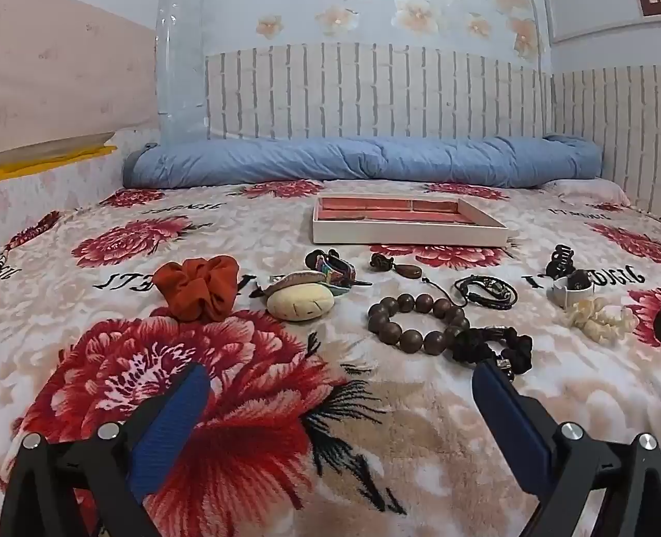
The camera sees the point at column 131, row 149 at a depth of 111 centimeters.
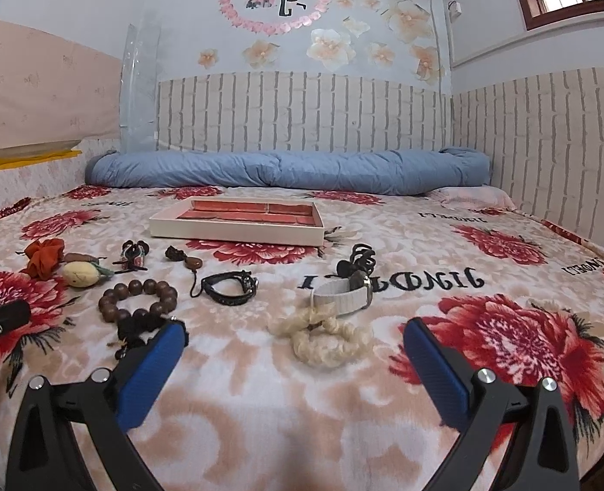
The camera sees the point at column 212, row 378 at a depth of 16 centimeters.
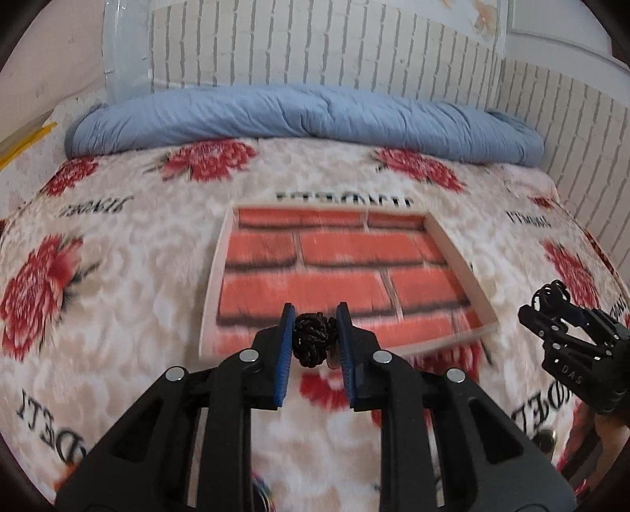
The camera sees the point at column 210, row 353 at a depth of 19 centimeters.
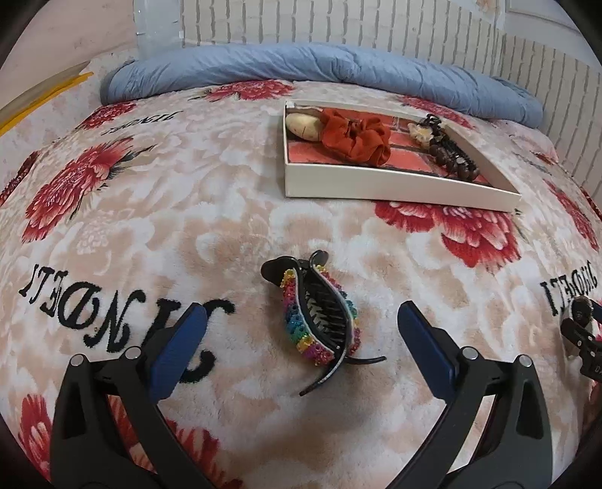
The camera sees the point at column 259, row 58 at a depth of 59 centimeters.
